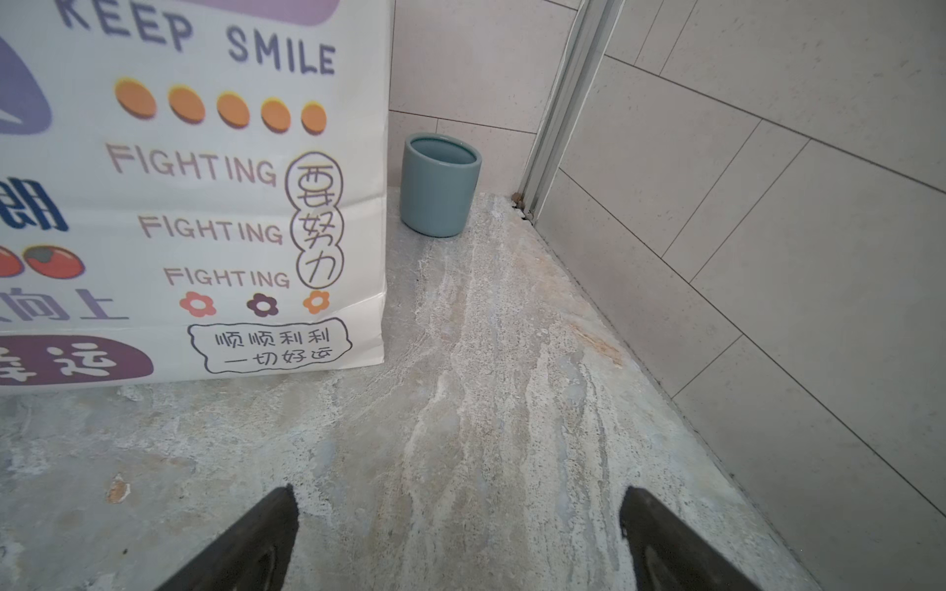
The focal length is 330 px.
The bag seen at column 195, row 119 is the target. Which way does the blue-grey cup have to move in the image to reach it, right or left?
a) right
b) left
b
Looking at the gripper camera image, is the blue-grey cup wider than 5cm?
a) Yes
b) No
a
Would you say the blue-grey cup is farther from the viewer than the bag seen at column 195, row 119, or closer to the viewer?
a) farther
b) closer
a
